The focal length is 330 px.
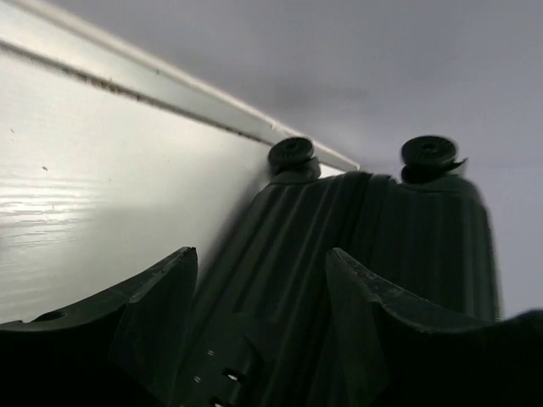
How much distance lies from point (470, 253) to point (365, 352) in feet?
0.648

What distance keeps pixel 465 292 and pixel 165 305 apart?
19.7 cm

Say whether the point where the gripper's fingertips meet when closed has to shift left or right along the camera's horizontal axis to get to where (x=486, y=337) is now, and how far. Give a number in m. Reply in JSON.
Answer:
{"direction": "right", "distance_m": 0.030}

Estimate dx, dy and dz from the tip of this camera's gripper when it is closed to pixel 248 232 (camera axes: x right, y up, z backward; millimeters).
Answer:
(-18, -6, -154)

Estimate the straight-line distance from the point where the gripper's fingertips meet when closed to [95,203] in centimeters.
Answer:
10.8

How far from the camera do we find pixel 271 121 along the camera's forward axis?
0.397 metres

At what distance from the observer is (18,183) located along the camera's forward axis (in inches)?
6.06

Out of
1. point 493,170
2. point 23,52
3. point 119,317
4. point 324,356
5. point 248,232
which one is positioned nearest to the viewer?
point 119,317

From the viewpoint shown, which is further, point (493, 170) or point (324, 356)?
point (493, 170)

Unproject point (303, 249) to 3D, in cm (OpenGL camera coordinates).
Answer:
(2.4, -3.3, -26.7)

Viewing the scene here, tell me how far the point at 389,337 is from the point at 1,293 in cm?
17.0

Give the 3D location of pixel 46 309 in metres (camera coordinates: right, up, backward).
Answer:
(-0.116, -0.052, -0.167)

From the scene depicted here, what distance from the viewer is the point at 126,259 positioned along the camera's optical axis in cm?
21.3

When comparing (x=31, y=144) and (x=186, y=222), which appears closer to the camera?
(x=31, y=144)

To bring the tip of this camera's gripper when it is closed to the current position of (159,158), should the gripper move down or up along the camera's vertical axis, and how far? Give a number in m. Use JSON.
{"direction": "up", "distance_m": 0.052}

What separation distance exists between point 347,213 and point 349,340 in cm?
20.0

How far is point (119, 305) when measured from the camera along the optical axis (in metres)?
0.075

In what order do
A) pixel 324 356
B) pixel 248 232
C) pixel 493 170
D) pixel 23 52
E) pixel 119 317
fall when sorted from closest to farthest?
pixel 119 317 → pixel 23 52 → pixel 324 356 → pixel 248 232 → pixel 493 170

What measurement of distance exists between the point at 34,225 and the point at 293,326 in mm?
163

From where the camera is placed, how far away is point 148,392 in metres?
0.085

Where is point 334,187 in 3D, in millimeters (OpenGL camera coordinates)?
(55, 19, -303)

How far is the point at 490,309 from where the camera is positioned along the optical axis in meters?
0.213

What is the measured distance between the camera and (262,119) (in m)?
0.379

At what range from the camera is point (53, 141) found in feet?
0.550

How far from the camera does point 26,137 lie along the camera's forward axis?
0.156 m
